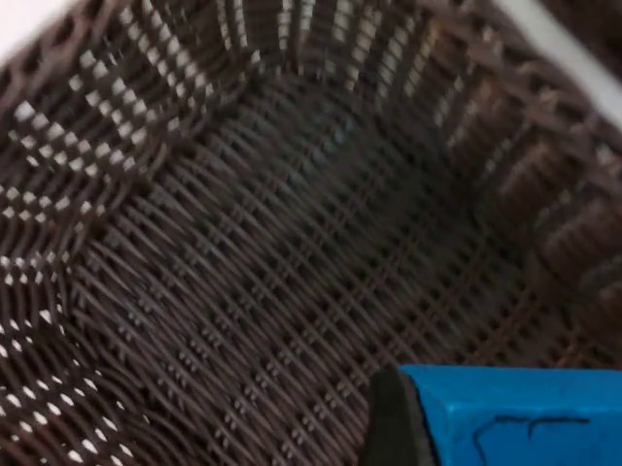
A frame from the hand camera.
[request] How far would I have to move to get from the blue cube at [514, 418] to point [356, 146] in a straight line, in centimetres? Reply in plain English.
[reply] Straight-line distance, the blue cube at [514, 418] to point [356, 146]: 14.1 cm.
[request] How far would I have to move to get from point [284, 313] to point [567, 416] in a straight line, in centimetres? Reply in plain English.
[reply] Straight-line distance, point [284, 313] to point [567, 416]: 12.8 cm.
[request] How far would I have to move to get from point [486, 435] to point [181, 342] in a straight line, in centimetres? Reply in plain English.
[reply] Straight-line distance, point [486, 435] to point [181, 342]: 13.8 cm.
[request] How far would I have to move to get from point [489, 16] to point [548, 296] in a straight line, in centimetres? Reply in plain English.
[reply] Straight-line distance, point [489, 16] to point [548, 296]: 9.4 cm.
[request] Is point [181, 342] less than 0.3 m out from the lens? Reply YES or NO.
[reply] YES.
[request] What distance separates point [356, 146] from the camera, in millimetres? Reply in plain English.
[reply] The estimated depth of point [356, 146] from the camera is 210 mm.
